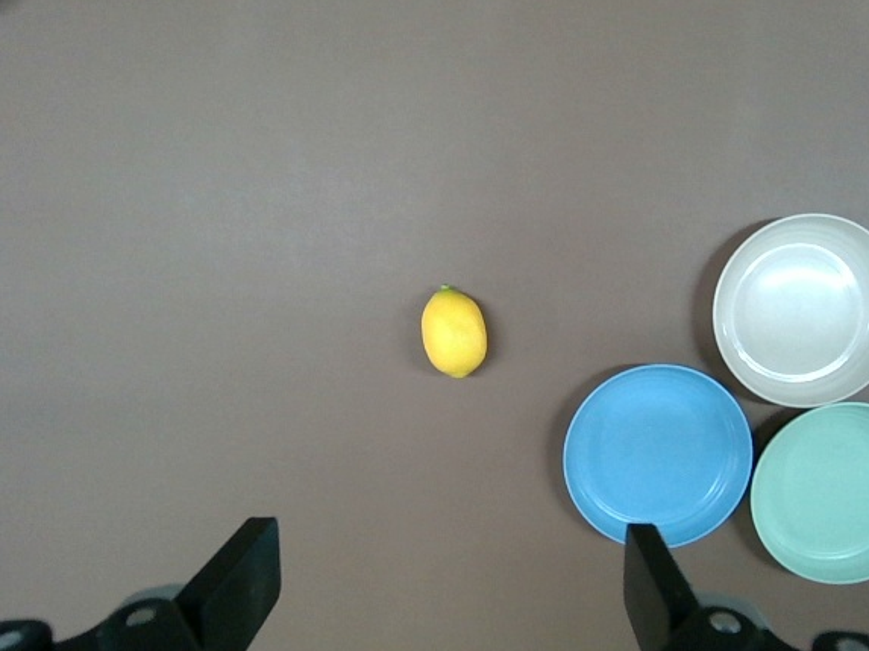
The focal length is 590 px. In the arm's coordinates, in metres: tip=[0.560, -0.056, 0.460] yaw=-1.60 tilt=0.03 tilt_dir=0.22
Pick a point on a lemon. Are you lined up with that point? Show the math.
Lemon: pixel (452, 323)
Spot straight below the gripper: (484, 361)
Error right in the image ≈ -0.028 m
Error up in the image ≈ 0.043 m
Image right, in the arm's axes = (cos(yaw), sin(yaw)) = (cos(-1.60), sin(-1.60)) = (-0.029, -1.000)
Image up, in the arm's axes = (-sin(yaw), cos(yaw)) = (1.000, -0.029)
Move = error right × image right + error up × image up = -0.028 × (-0.029, -1.000) + 0.043 × (1.000, -0.029) = (0.044, 0.027) m
New position = tip + move = (0.560, -0.056) + (0.044, 0.027) = (0.604, -0.029) m
Distance to move = √(0.044² + 0.027²) = 0.052 m
Lined up (within 0.02 m)? 0.052 ≥ 0.02, so no
